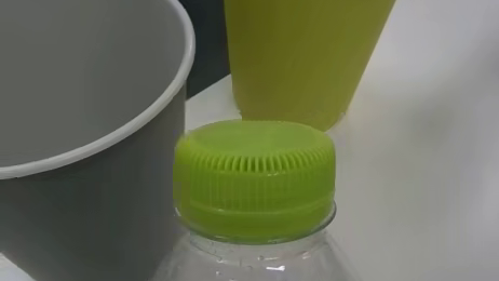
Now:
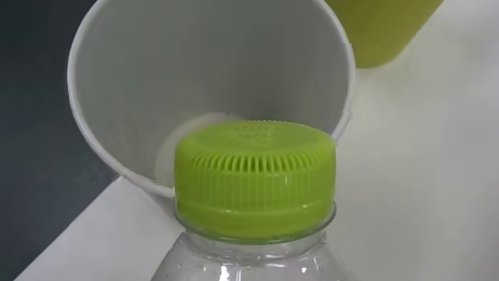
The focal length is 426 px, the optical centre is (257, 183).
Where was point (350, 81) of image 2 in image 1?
[181, 68]
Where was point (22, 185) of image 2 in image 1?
out of view
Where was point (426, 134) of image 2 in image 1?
[359, 207]
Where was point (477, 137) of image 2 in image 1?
[421, 214]
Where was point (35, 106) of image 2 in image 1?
out of view
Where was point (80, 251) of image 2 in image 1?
out of view
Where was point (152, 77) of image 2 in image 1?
[20, 102]
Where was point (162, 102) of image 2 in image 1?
[41, 139]
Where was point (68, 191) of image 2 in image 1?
out of view
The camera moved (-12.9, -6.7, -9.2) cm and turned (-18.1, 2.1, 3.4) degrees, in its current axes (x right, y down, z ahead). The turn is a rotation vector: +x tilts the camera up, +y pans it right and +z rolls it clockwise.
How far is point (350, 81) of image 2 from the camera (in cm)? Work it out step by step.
Match in image 1: (181, 68)
Lens distortion: small
Corrected for the turn = (181, 68) rotated by (18.1, -2.1, -3.4) degrees = (140, -91)
Parallax in x = 140 - 350 = -210 px
Pixels from centre = 140 - 257 = -117 px
Depth = (focal length × move right - pixels from centre × move ahead) / parallax = (426 × (-12.9) - (-117) × (-9.2)) / (-210) = (-5495.4 - 1076.4) / (-210) = -6571.8 / (-210) = 31.3 cm
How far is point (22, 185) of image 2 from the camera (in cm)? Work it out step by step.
Match in image 1: out of view, so can't triangulate
Depth ≈ 50.3 cm
